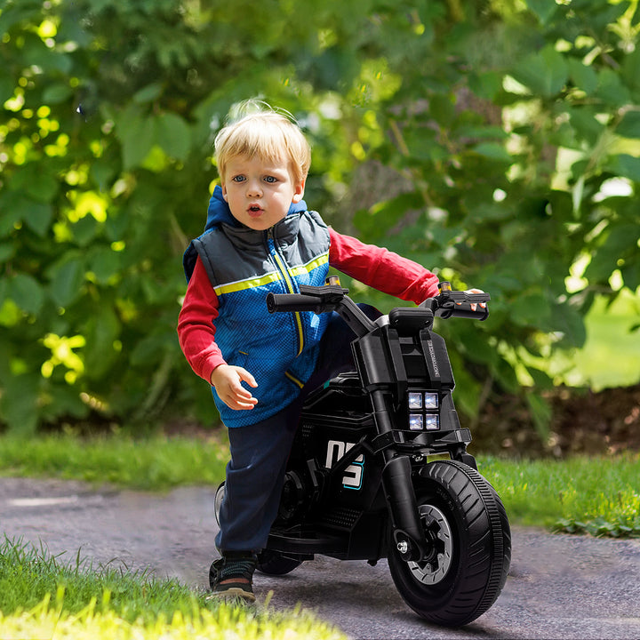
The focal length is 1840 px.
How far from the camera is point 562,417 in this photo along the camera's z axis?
1230 cm

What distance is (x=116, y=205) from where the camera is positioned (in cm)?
1152

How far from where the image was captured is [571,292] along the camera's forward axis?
9969 millimetres

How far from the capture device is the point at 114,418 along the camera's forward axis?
42.7 feet

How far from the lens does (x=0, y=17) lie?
9953mm

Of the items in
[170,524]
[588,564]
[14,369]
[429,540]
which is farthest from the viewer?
[14,369]

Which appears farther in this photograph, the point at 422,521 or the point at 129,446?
the point at 129,446

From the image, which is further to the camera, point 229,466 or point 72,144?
point 72,144

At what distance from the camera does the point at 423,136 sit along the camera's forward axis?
9.73m

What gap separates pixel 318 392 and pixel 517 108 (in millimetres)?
5926

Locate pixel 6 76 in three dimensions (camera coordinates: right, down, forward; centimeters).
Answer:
(-184, -143, 1080)

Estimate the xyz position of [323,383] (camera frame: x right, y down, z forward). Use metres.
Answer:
(0.01, 0.21, 6.19)

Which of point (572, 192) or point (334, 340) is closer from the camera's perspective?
point (334, 340)

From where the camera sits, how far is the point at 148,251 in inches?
436

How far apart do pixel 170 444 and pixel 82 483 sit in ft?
3.46

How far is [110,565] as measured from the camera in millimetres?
6551

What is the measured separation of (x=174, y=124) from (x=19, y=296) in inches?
58.0

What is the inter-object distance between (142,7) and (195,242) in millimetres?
4680

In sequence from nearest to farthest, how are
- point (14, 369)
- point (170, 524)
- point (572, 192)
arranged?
1. point (170, 524)
2. point (572, 192)
3. point (14, 369)

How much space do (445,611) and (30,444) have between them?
20.8 ft

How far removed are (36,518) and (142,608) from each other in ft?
11.0

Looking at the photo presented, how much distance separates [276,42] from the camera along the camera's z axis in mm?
10703

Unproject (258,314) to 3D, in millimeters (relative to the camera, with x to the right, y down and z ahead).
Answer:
(-194, -18, 5781)
